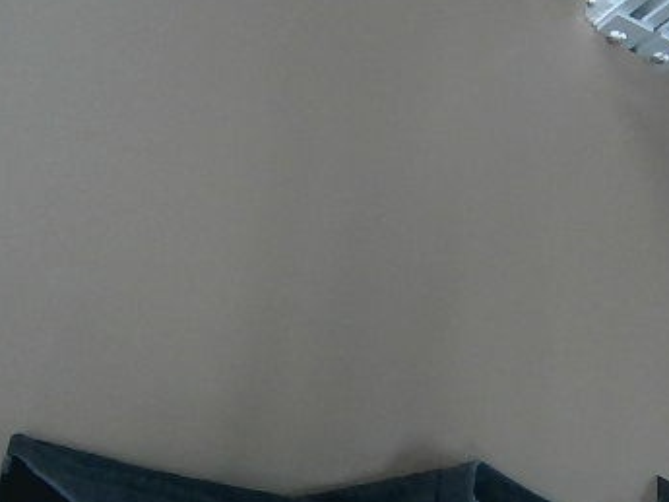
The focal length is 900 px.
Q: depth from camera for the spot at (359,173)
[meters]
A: 0.410
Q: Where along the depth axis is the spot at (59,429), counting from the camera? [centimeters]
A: 31.0
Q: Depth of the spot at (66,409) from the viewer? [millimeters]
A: 314
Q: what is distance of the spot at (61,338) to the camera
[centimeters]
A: 32.2
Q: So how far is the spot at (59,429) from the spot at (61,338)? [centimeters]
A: 3.3
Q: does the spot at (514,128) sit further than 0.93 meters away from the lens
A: no
